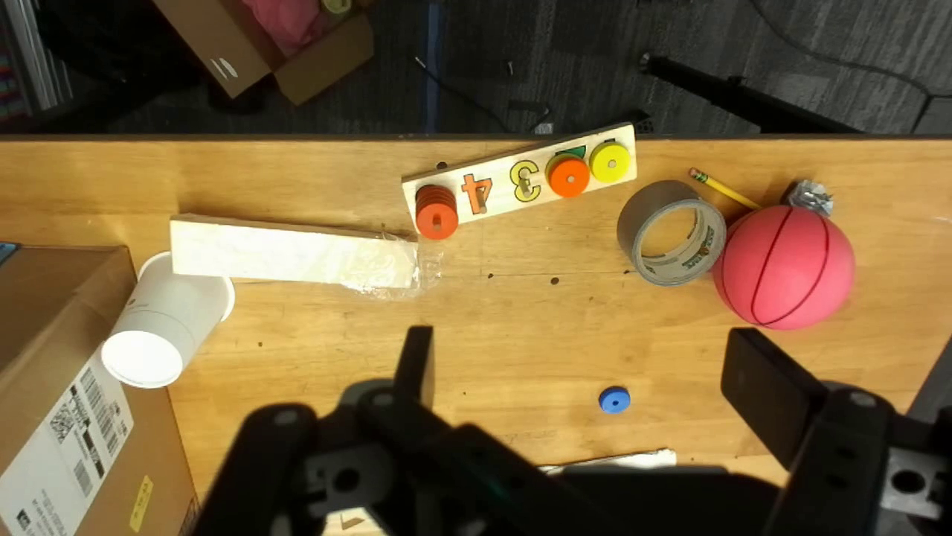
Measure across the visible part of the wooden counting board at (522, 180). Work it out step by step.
Physical size ≈ 5.5 cm
Opposite edges: (515, 151), (530, 206)
Apparent size = √((530 - 515)² + (206 - 151)²) = 57 px
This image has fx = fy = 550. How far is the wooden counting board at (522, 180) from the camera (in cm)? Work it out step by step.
Depth = focal length × physical size / apparent size = 550 × 5.5 / 57 = 53.1 cm
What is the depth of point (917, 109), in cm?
157.5
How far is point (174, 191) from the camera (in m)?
0.490
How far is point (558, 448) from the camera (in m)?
0.714
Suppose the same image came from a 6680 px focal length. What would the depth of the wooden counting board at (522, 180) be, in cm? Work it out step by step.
Depth = focal length × physical size / apparent size = 6680 × 5.5 / 57 = 644.6 cm
